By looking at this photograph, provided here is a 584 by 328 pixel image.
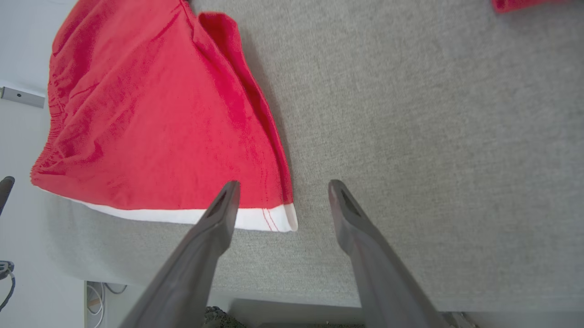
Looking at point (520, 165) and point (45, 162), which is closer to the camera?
point (520, 165)

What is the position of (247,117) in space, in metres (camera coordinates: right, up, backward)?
(-0.027, 0.029, -0.144)

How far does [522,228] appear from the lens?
9.6cm

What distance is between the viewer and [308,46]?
0.14 m

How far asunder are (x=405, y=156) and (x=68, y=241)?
0.44 meters

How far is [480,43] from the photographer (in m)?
0.10

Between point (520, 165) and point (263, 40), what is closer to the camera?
point (520, 165)

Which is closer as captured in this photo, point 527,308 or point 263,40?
point 527,308

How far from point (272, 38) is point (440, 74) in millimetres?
102

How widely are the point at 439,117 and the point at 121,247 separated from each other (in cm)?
31.0

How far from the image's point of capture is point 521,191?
0.313 feet

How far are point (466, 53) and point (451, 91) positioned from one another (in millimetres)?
18

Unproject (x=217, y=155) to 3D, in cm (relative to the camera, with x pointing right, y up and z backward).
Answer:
(-5.5, 0.6, -17.0)

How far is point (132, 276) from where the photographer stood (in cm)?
24.3

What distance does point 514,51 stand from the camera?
0.308 ft

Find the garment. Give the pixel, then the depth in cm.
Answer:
[150, 114], 20.4 cm

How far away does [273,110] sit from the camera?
5.77 inches

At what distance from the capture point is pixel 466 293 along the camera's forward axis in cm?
10.9
